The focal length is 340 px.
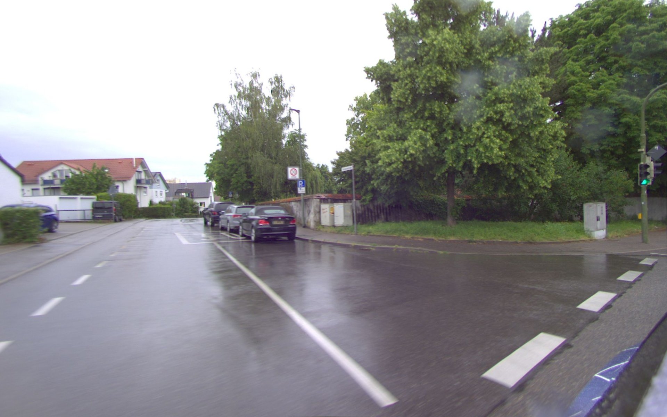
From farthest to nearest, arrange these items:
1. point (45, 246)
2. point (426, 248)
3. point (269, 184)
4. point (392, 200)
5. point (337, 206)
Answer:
point (269, 184)
point (392, 200)
point (337, 206)
point (45, 246)
point (426, 248)

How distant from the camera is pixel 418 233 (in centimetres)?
1349

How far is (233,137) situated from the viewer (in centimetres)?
4122

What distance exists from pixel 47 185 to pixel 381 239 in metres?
61.6

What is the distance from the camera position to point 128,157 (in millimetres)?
62028

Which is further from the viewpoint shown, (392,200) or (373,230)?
(392,200)

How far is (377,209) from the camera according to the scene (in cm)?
1844

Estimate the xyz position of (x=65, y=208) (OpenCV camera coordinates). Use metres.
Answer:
(-22.91, 0.33, 29.93)

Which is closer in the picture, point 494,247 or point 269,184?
point 494,247

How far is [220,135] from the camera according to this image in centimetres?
3581

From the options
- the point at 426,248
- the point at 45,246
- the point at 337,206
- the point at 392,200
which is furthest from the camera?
the point at 392,200

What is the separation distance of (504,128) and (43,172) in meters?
67.5

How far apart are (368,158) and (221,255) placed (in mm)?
10100

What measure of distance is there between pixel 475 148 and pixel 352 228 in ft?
19.6

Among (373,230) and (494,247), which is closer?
(494,247)

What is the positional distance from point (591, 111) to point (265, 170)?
2688cm

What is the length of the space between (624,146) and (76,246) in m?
29.1

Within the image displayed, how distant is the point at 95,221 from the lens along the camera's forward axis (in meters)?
28.9

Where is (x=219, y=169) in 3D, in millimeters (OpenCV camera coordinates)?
(-12465, -3843, 39283)

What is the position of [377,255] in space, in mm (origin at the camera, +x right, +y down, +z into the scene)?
(1426, 1440, 10123)

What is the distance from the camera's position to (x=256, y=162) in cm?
3422

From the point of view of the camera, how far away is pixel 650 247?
11.7 metres

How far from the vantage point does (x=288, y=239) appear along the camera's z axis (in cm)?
1430
